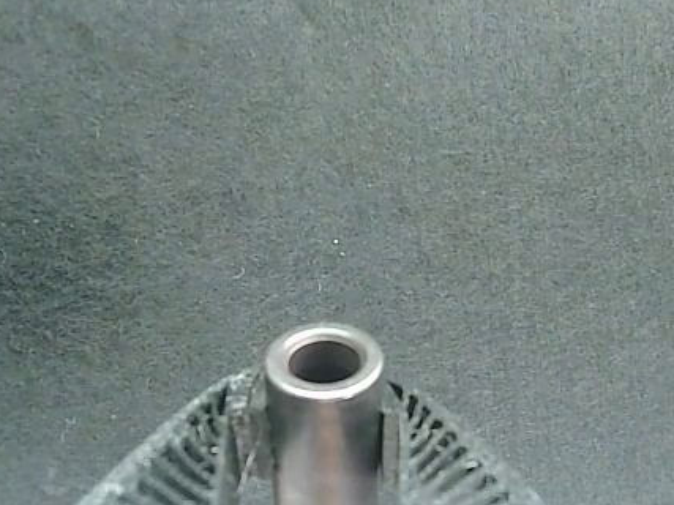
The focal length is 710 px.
between the spot at x=11, y=138 and the steel sleeve at x=322, y=466 which is further from camera
=> spot at x=11, y=138
Based on this photo, what's the distance between the steel sleeve at x=322, y=466 and the spot at x=393, y=319? Measure in cm. Roughly is fine. Leave out the unit.
=> 11
distance camera the spot at x=393, y=319
Measure in cm. Roughly is fine. Leave out the unit.
=> 22
Estimate depth: the spot at x=138, y=401. Measure in cm. Roughly is fine. Leave out the unit.
=> 20
From where this photo was taken, how far away is the spot at x=73, y=202? Measure in cm. Roughly is fine. Leave out the unit.
=> 20
How far back is the spot at x=103, y=343 relative to the spot at x=237, y=447, as seen by the camera? Measure in cm. Roughly is fine. Leave out the unit.
=> 8
Checking: how far is the spot at x=78, y=127 from the spot at x=73, y=202? Measure in cm. Roughly is fine. Leave out the unit.
=> 2
Calculate the distance from the spot at x=237, y=447 to the spot at x=11, y=138. Measure in cm. Roughly is fine. Leave out the unit.
=> 13
